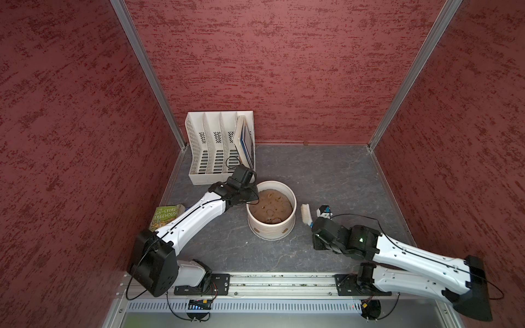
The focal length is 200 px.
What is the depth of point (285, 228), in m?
0.787
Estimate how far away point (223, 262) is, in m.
0.810
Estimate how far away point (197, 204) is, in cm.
52.6
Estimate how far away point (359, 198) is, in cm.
100.6
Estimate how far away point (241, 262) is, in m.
0.809
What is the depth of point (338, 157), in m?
1.182
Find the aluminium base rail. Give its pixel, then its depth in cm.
(242, 286), 76.6 cm
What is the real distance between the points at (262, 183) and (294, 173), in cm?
30.0
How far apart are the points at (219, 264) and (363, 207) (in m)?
0.715
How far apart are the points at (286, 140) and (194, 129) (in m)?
0.551
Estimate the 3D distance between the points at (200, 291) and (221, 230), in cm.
25.3
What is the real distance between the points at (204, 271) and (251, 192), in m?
0.300
